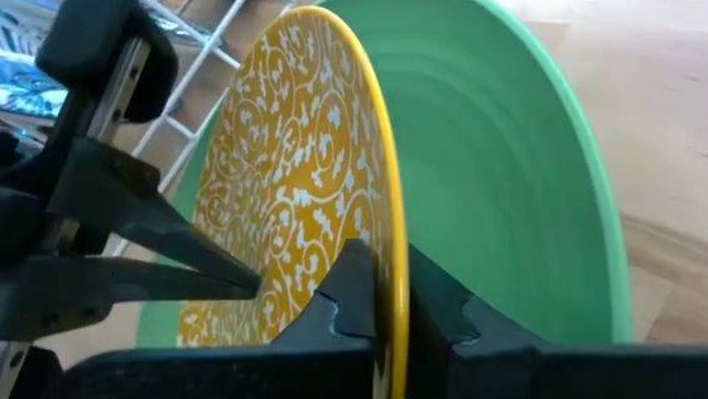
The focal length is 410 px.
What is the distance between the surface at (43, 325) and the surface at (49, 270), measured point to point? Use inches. Around 0.8 inches.
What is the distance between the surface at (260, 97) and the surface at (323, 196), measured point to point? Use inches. Around 2.5 inches.
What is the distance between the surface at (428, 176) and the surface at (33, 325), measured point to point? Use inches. Around 6.0 inches.
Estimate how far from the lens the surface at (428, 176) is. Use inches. Roughly 6.5 inches.
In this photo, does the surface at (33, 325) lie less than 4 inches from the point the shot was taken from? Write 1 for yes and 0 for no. 0
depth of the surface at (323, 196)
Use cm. It's roughly 13.8 centimeters from the lens.
